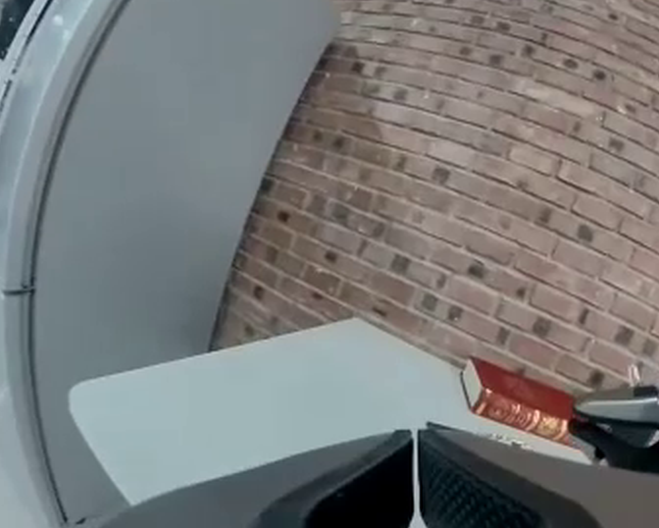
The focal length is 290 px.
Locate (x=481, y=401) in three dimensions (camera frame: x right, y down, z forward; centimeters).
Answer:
(22.8, 21.6, 38.9)

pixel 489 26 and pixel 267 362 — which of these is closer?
pixel 267 362

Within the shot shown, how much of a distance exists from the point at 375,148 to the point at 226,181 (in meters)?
0.368

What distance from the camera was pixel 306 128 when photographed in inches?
32.75

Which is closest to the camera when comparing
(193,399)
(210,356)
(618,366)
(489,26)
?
(193,399)

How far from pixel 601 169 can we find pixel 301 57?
77.1 cm

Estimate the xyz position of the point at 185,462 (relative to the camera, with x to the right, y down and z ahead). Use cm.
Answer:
(-11.8, 14.6, 20.0)

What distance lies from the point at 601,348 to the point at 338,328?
0.587m

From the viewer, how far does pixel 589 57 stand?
1.572 ft

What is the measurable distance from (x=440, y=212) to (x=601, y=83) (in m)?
0.534

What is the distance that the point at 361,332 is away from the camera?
63.5 centimetres

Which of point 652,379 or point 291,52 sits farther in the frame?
point 291,52

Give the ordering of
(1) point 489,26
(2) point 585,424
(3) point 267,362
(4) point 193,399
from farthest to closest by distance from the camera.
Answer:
(1) point 489,26 > (3) point 267,362 > (4) point 193,399 > (2) point 585,424

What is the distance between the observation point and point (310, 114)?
0.830 meters

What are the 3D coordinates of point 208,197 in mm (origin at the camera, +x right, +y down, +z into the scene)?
(-275, -151, 681)

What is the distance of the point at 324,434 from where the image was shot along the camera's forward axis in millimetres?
280

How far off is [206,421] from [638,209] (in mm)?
844

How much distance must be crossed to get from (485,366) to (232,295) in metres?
0.736

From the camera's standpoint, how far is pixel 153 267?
24.53 inches

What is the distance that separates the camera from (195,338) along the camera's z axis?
2.651 feet

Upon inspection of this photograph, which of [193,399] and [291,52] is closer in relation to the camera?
[193,399]

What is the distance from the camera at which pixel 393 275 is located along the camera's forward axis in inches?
27.12

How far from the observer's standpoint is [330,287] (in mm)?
765
